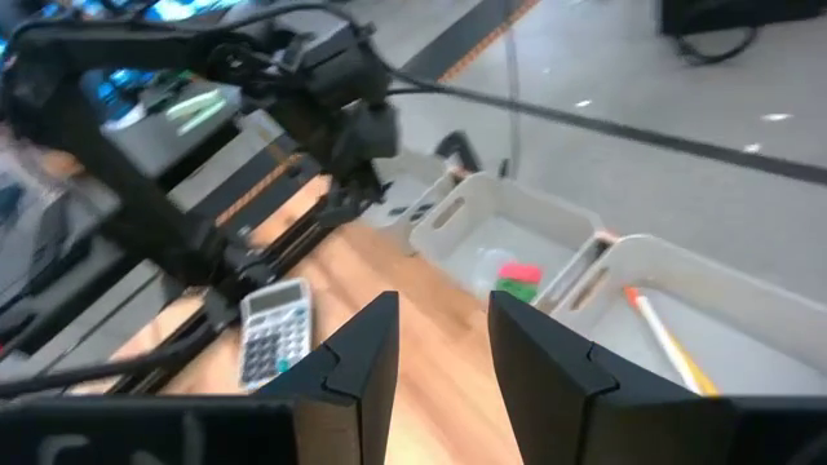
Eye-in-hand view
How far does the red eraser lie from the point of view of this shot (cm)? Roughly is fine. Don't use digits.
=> Fifty-two centimetres.
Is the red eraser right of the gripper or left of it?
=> Right.
